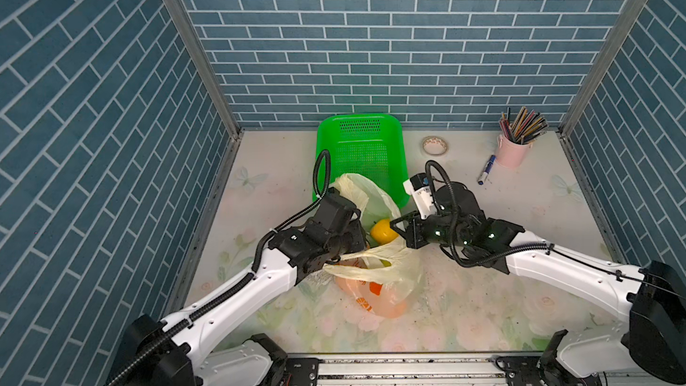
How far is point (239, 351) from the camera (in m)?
0.600
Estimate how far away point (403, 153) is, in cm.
104.7
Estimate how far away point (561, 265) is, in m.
0.514
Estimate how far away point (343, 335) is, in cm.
81.4
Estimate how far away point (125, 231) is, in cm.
74.9
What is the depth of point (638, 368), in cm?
47.3
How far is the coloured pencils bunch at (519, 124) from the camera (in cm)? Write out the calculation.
Actual size ≈ 12.0 cm
Edges: (505, 138), (533, 110)
Size in the image = √((533 − 505)² + (138 − 110)²) = 40 px
Focal length ≈ 350 px
Depth = focal length × actual size / size in the image = 350 × 12.0 / 40 = 105.0 cm
